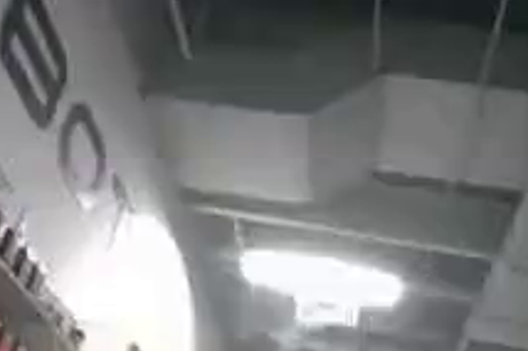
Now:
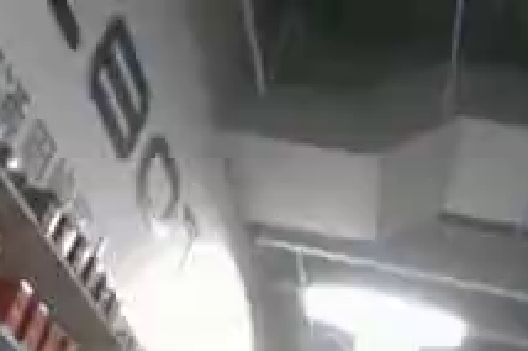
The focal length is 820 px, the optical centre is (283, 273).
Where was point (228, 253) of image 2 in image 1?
[162, 221]
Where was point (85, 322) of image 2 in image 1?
[6, 298]
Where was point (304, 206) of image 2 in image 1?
[235, 170]
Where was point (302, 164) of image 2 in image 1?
[229, 127]
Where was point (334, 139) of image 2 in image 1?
[260, 101]
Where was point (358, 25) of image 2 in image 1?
out of view
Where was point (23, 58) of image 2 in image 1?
out of view
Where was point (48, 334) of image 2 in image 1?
out of view
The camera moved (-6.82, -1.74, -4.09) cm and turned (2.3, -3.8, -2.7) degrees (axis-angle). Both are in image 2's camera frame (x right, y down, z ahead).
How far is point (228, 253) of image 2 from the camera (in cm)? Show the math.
Match in image 1: (162, 221)
Lens distortion: small
Corrected for the turn = (162, 221) rotated by (-2.3, 3.8, 2.7) degrees = (219, 250)
Parallax in x = 219 - 228 = -9 px, too small to triangulate
Depth ~ 572.5 cm
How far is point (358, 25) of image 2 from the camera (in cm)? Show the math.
Match in image 1: out of view, so can't triangulate
Depth ~ 508.3 cm
